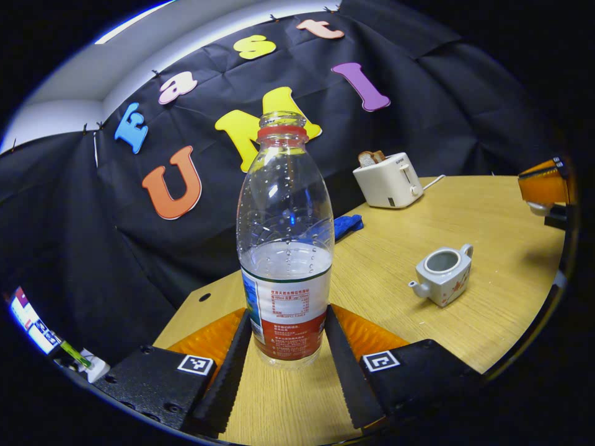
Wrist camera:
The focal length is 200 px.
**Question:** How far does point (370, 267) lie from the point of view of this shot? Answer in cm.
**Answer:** 34.6 centimeters

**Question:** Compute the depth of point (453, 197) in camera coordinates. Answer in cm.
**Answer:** 41.0 centimeters

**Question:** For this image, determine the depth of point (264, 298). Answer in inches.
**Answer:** 3.9 inches

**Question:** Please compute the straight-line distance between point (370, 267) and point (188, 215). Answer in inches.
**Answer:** 26.0 inches

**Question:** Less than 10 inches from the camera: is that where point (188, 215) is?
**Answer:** no

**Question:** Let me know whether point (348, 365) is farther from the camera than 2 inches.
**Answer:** yes

